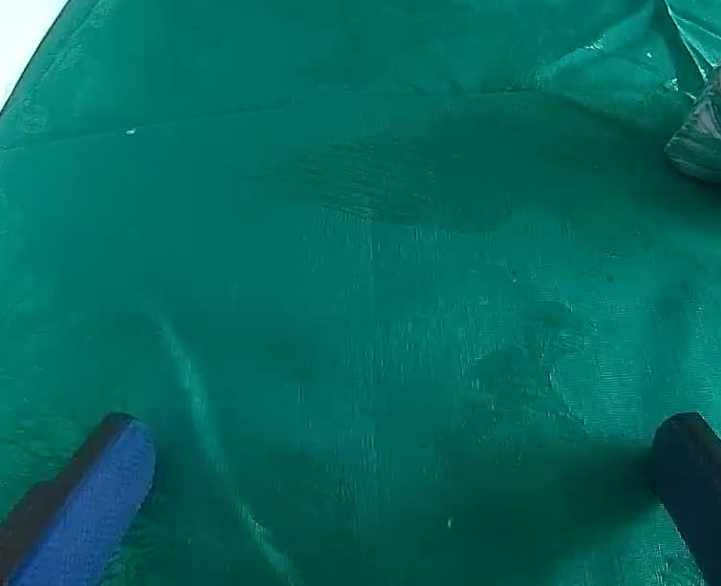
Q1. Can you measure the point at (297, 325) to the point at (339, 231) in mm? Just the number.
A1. 27

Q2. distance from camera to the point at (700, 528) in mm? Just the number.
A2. 82

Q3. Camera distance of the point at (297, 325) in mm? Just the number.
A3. 127

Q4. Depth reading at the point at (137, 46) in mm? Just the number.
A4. 191

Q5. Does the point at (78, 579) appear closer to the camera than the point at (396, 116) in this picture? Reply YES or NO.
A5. YES.

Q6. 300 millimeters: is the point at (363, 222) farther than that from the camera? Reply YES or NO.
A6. NO.

